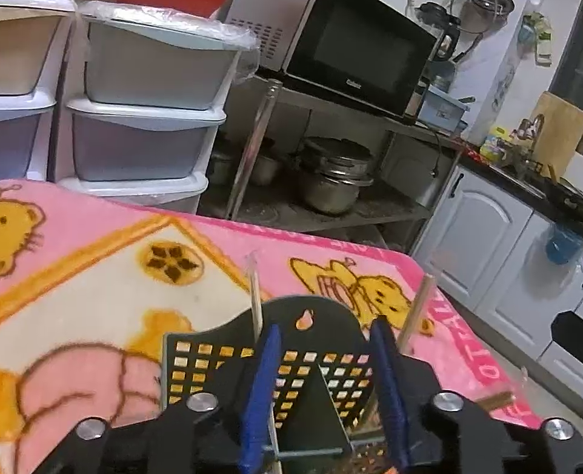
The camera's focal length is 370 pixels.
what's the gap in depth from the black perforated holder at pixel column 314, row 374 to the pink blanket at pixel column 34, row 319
5.0 centimeters
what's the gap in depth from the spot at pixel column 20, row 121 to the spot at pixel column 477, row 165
104.2 centimeters
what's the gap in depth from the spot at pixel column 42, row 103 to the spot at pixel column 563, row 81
118.3 centimeters
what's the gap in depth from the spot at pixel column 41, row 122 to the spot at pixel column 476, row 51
111.3 centimeters
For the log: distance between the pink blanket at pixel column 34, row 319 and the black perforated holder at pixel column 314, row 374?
28.3 centimeters
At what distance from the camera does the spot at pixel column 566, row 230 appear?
125.0 centimeters
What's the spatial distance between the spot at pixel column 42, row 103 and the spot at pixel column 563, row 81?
247.4 centimeters
